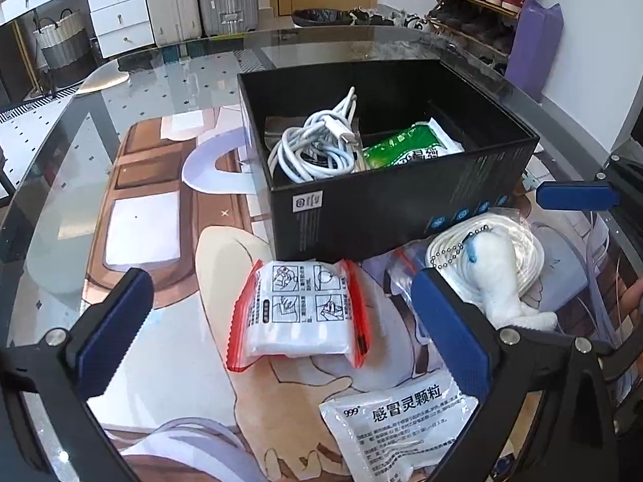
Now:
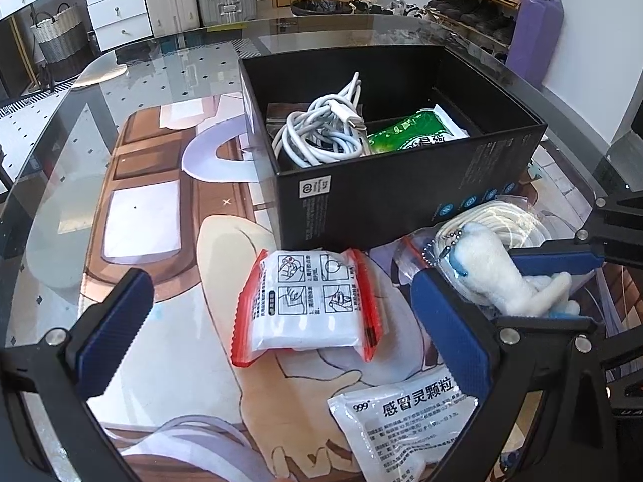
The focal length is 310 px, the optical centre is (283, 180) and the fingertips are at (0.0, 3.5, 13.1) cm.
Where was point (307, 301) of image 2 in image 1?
[300, 310]
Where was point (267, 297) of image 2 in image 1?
[262, 305]
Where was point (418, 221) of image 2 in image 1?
[411, 233]
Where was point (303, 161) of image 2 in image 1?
[297, 177]
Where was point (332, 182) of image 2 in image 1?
[324, 197]
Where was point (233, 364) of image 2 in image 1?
[228, 369]
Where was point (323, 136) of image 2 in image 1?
[319, 150]
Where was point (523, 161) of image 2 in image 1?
[515, 174]
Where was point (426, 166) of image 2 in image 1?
[419, 180]
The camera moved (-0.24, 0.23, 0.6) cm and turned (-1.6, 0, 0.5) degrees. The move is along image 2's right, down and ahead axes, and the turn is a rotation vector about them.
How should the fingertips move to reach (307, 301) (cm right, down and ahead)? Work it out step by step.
Match in image 1: (300, 310)
Lens distortion: small
Without the rotation = (300, 310) rotated by (1.6, 0, -0.5) degrees = (301, 300)
Disparity in x = 301 - 307 = -6 px, too small to triangulate
Estimated depth ≈ 13.0 cm
Right of the camera ≈ 1.1 cm
Down from the camera ≈ 5.4 cm
Offset = (right, down, depth) - fingertips = (1.1, 5.4, 13.0) - (0.0, 3.5, 13.1) = (1.1, 1.9, -0.1) cm
If I closed now, would that point be between the fingertips? no
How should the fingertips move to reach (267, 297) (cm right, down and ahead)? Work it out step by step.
Match in image 1: (262, 305)
Lens distortion: small
Without the rotation = (262, 305) rotated by (1.6, 0, -0.5) degrees = (263, 295)
Disparity in x = 263 - 267 = -4 px, too small to triangulate
Estimated depth ≈ 13.1 cm
Right of the camera ≈ -0.7 cm
Down from the camera ≈ 5.2 cm
Offset = (right, down, depth) - fingertips = (-0.7, 5.2, 13.1) - (0.0, 3.5, 13.1) = (-0.7, 1.7, 0.0) cm
If I closed now, would that point be between the fingertips? maybe
